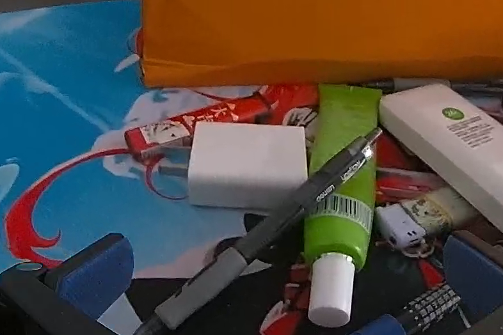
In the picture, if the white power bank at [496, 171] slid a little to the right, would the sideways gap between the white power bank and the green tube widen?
yes

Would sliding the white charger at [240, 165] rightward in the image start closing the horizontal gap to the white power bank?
yes

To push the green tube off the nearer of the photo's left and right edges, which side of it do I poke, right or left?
left

